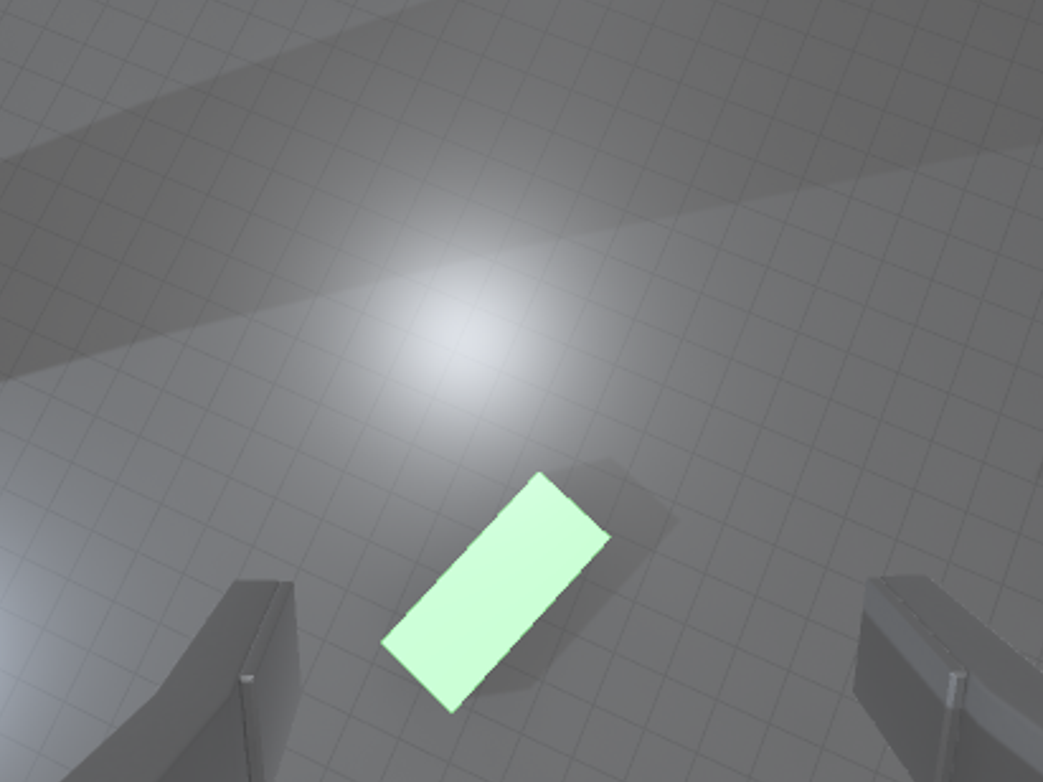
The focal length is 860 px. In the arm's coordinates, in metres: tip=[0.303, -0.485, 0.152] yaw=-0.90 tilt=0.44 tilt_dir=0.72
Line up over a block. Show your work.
Block: pixel (496, 590)
Spot straight below the gripper: (540, 583)
Offset right in the picture ≈ -0.011 m
Offset up in the picture ≈ -0.001 m
Picture right, in the arm's axes = (cos(yaw), sin(yaw)) = (cos(-0.90), sin(-0.90)) = (0.622, -0.783)
Picture up, in the arm's axes = (-sin(yaw), cos(yaw)) = (0.783, 0.622)
Move = offset right × picture right + offset up × picture up = -0.011 × (0.622, -0.783) + (-0.001) × (0.783, 0.622) = (-0.008, 0.008) m
New position = tip + move = (0.303, -0.485) + (-0.008, 0.008) = (0.295, -0.477) m
Length of the move = √((-0.008)² + 0.008²) = 0.011 m
Lined up to begin with (within 0.02 m)? 0.011 < 0.02, so yes
